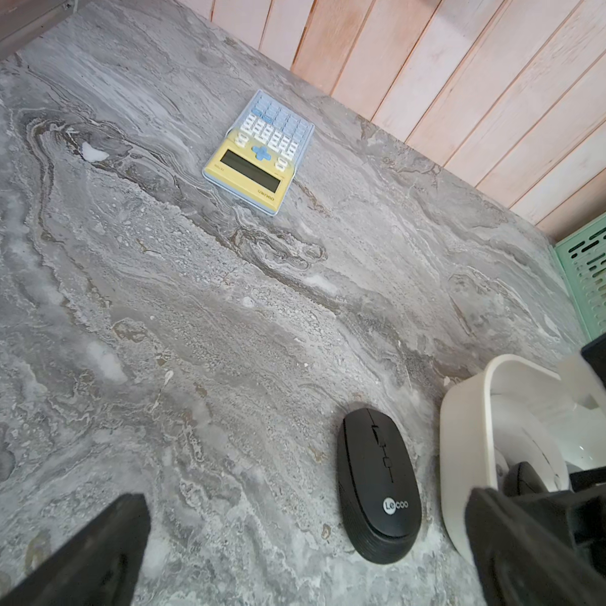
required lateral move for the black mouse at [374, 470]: Right.
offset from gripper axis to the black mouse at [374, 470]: Right by 5 centimeters, down by 11 centimeters.
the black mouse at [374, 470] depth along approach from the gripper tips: 10 centimeters.
